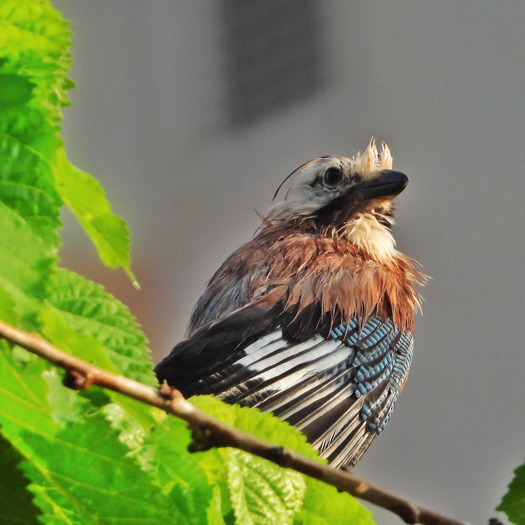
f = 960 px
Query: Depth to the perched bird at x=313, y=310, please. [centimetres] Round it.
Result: 50
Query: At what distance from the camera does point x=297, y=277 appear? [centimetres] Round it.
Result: 51
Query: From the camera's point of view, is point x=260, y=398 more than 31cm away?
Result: yep
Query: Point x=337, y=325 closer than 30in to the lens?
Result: yep
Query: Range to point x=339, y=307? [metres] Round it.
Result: 0.51
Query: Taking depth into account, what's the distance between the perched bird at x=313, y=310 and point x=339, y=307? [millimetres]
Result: 16
